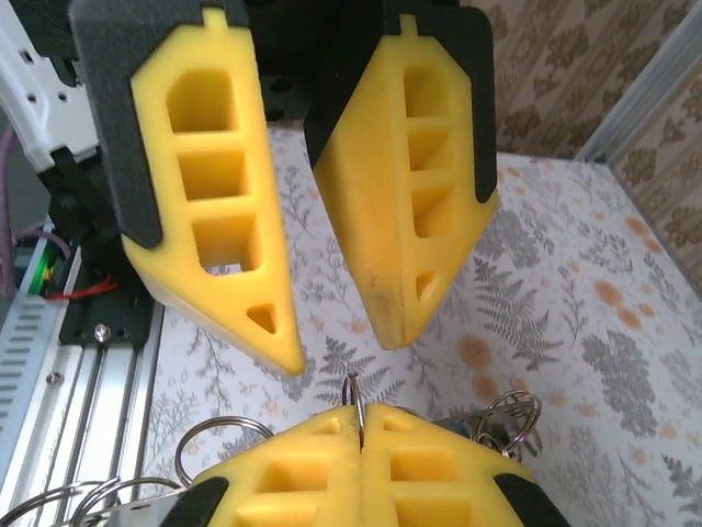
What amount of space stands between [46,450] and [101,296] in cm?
13.5

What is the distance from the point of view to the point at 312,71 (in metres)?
0.118

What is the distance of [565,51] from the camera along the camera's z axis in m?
0.659

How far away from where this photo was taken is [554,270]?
1.879ft

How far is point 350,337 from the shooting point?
1.460 feet

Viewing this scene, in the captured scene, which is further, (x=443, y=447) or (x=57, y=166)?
(x=57, y=166)

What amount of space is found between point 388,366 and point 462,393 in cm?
8.0

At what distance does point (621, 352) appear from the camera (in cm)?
51.2

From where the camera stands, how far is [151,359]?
1.270 feet

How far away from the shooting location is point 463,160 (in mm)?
89

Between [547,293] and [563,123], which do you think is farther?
[563,123]

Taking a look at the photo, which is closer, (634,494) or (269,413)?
(269,413)

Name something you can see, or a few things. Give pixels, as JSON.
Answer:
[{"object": "thin metal ring", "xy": [357, 393]}]

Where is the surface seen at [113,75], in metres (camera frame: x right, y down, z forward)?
(-0.036, -0.028, 0.063)

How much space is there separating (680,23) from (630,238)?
1.087ft

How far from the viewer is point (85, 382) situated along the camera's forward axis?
1.189 feet

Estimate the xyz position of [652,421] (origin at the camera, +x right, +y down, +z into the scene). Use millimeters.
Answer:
(326, 173, 463)

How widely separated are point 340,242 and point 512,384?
0.402 m
